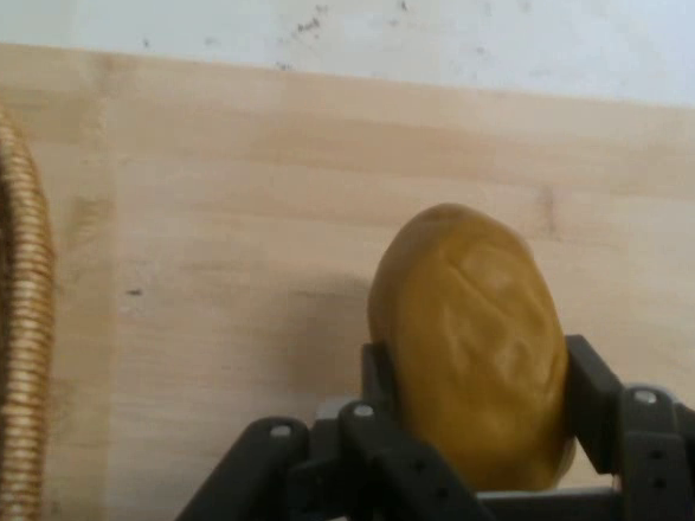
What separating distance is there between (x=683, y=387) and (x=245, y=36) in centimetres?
22.6

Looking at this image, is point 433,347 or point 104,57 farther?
point 104,57

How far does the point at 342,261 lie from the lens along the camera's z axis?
27.9cm

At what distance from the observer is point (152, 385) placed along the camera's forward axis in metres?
0.259

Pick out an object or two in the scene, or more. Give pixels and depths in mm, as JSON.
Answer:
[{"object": "yellow-brown potato", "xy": [475, 345], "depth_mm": 166}]

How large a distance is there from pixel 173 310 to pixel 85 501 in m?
0.071

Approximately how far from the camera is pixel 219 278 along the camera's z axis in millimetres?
273

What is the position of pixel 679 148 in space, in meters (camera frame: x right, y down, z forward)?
(0.140, -0.047, 0.305)

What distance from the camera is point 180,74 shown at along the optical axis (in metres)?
0.301

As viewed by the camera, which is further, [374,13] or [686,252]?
[374,13]

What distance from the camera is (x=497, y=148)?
0.983 feet

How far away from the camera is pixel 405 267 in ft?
0.600

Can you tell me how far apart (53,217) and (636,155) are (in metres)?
0.237

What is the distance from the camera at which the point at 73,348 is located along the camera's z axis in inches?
10.28

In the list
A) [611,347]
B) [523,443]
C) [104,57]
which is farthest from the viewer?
[104,57]

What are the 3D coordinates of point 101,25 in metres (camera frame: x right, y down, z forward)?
(-0.105, -0.100, 0.307)

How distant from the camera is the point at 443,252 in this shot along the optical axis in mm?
178

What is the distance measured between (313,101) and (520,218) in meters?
0.099
